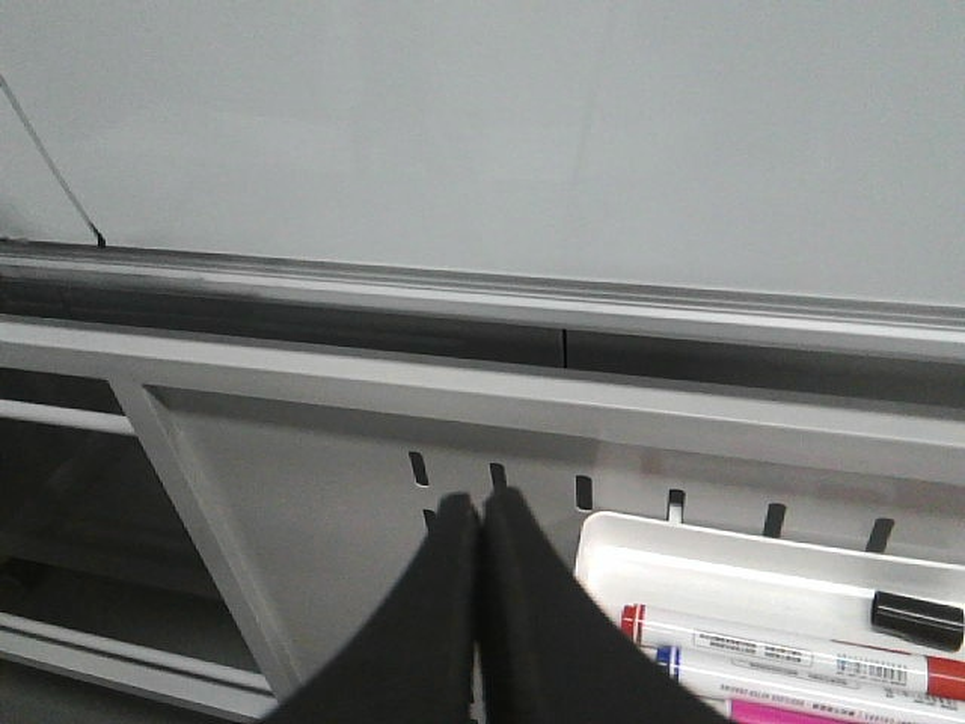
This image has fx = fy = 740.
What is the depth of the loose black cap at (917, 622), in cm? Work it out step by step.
Physical size: about 1.7 cm
Edge pixels: (914, 639), (922, 599)
Size in the image = sqrt((922 - 914)^2 + (639 - 599)^2) = 41 px
Depth = focal length * physical size / size in the image = 740 * 1.7 / 41 = 30.7 cm
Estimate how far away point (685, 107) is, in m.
0.21
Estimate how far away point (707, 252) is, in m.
0.23
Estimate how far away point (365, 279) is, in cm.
27.7
